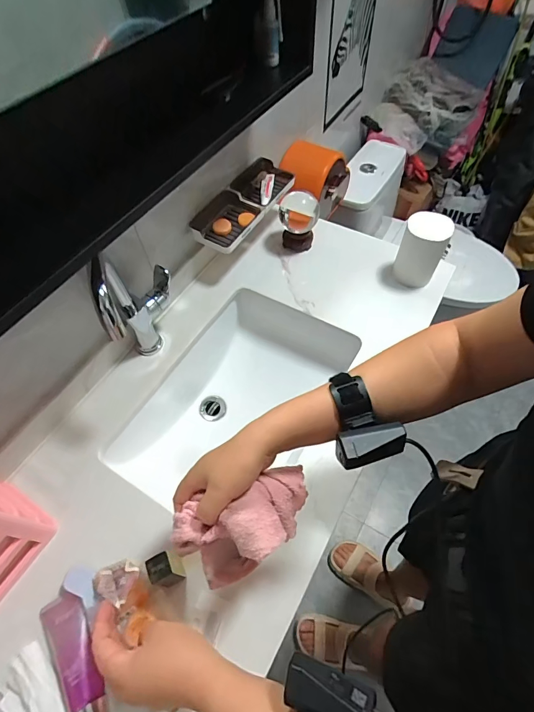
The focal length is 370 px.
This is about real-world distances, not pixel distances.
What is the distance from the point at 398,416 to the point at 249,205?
0.567 meters

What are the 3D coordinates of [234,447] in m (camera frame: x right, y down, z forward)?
(-0.034, 0.095, 0.388)

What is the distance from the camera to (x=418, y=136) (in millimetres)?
1295

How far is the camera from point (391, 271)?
0.794 metres

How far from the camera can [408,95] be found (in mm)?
1285

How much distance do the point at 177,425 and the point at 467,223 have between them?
148.9 cm

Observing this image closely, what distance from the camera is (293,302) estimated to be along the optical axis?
785mm

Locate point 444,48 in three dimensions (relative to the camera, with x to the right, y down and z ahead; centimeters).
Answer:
(63.3, -109.8, 133.6)

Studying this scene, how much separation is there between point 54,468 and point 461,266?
1481 millimetres

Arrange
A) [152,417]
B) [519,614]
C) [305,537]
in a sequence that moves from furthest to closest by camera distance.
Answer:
[152,417]
[305,537]
[519,614]

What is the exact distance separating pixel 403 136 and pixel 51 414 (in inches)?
53.88

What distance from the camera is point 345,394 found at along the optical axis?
0.384 metres

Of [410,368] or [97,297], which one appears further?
[97,297]

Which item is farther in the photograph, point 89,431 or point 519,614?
point 89,431

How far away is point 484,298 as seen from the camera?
4.902 ft

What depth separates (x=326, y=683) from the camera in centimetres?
30.0

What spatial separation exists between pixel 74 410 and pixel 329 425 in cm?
48.3

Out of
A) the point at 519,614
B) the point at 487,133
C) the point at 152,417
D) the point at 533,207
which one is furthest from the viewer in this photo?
the point at 487,133

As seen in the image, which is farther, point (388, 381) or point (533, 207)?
point (533, 207)

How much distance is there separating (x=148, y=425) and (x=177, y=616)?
0.428 m

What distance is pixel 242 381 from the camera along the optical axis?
91.2 cm

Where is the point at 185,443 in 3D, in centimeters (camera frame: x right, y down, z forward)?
(-19.1, 20.4, 87.6)

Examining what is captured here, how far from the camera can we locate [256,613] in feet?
1.663
